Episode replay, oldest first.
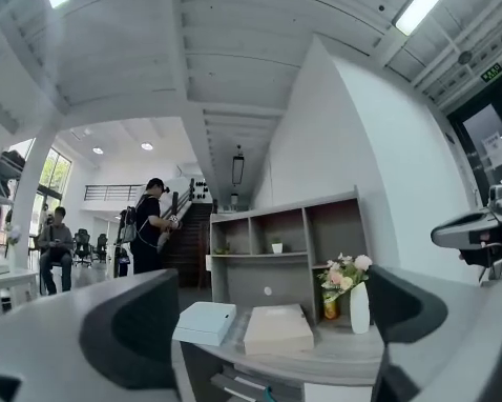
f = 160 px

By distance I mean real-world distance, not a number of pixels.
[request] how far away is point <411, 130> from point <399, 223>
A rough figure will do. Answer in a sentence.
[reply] I get 820 millimetres.
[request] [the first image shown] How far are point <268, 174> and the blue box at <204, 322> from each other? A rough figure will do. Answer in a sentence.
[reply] I'd say 2528 millimetres.
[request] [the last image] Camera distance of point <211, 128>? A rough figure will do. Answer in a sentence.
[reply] It's about 2431 millimetres away.
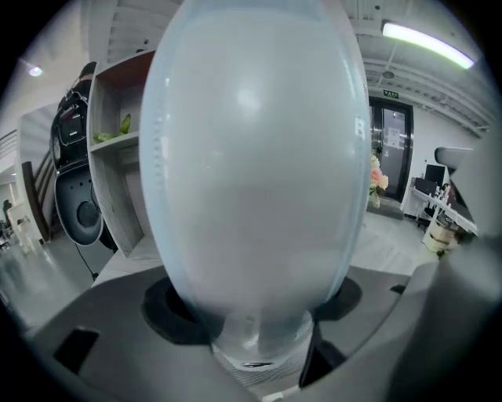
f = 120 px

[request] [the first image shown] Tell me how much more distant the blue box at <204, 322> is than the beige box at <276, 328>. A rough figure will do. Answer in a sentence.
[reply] The blue box at <204, 322> is 90 millimetres farther back.
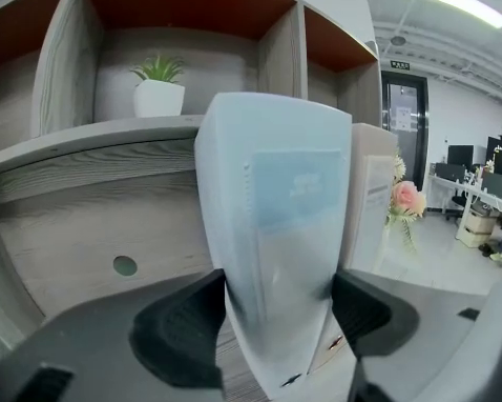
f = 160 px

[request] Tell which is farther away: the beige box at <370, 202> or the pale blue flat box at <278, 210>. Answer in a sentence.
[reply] I think the beige box.
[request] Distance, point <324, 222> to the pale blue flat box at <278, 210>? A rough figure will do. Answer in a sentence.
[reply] They're about 24 millimetres apart.
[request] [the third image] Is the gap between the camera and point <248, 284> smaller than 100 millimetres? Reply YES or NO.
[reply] YES
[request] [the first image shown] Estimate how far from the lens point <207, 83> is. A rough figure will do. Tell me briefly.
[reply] Around 1614 millimetres.
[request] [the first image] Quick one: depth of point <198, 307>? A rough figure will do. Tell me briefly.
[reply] Somewhere near 768 millimetres.
